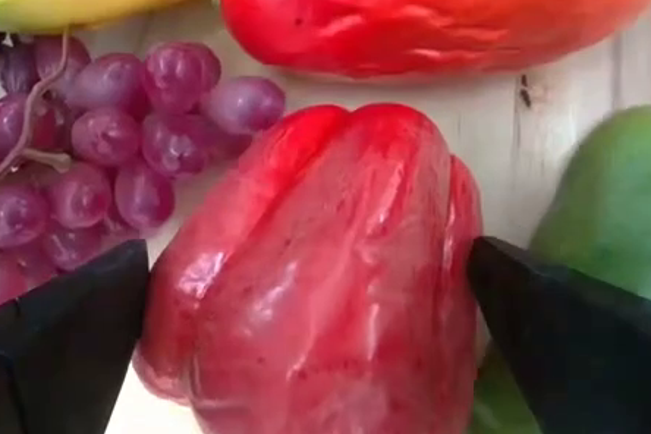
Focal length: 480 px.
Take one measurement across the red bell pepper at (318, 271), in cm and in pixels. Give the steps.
True size ≈ 6.6 cm
Opposite edges: (153, 271), (464, 271)
Apparent size = 464 − 153 = 311 px
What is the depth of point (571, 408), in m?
0.077
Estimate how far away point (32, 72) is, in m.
0.127
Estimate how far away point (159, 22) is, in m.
0.166
